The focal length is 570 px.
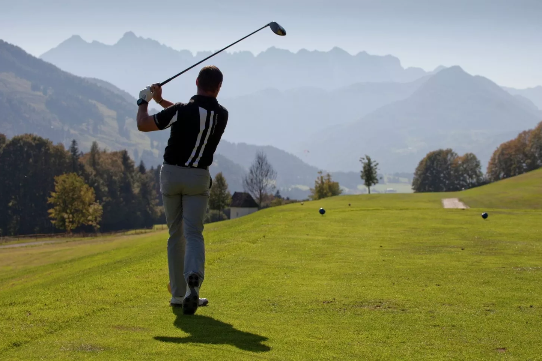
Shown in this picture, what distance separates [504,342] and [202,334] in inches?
138

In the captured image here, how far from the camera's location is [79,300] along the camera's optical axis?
8557 millimetres

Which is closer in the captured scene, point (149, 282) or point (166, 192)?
point (166, 192)

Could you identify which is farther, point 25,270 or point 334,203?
point 334,203

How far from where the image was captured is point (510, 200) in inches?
1866

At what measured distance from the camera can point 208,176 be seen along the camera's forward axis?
8363 mm

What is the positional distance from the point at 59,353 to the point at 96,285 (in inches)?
164

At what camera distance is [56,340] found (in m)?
6.51

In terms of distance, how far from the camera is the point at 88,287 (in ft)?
32.1

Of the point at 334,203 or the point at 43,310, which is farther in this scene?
the point at 334,203

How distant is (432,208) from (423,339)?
3432 cm

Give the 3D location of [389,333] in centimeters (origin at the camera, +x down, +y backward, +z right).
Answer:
(185, -680, 144)

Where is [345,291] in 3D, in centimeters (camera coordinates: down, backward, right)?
(184, -929, 124)

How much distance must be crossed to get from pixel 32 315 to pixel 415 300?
18.0ft

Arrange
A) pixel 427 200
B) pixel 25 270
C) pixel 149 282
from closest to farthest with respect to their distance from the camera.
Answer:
pixel 149 282, pixel 25 270, pixel 427 200

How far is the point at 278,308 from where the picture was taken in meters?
8.13

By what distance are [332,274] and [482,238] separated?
327 inches

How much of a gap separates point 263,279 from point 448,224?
14857mm

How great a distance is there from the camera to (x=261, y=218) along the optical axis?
3032cm

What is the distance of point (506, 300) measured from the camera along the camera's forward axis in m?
8.58

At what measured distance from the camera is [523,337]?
6580 millimetres

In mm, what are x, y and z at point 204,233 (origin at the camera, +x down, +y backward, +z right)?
(2634, -28260, -3324)

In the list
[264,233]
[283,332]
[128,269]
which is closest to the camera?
[283,332]
